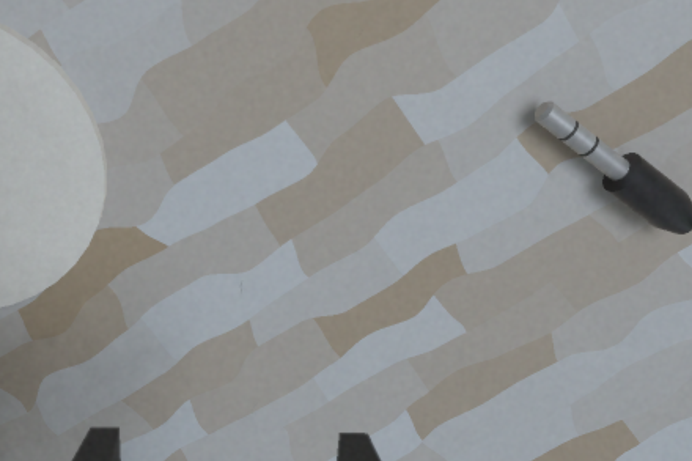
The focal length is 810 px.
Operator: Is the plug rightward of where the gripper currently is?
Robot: Yes
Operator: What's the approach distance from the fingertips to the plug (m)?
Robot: Approx. 0.106 m
